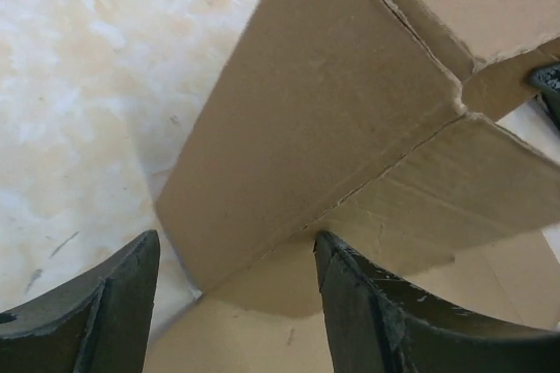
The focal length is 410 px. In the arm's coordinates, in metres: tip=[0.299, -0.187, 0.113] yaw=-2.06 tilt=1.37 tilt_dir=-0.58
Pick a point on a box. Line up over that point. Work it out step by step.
Box: pixel (382, 55)
Going straight down, the gripper lands at: (177, 296)
Gap right in the picture ~ 0.002 m
Gap up in the picture ~ 0.019 m
Picture right, in the arm's axes = (cos(yaw), sin(yaw)) = (cos(-2.06), sin(-2.06)) = (-0.470, -0.883)
Picture up, in the arm's axes = (-sin(yaw), cos(yaw)) = (0.883, -0.470)
Move = gap right * picture right + gap up * picture up = 0.002 * (-0.470, -0.883) + 0.019 * (0.883, -0.470) = (0.016, -0.011) m
Target = tip + move = (0.299, -0.187) + (0.016, -0.011) = (0.315, -0.198) m
Distance to move = sqrt(0.016**2 + (-0.011)**2) = 0.019 m
Already lined up (within 0.02 m)? 0.019 < 0.02, so yes
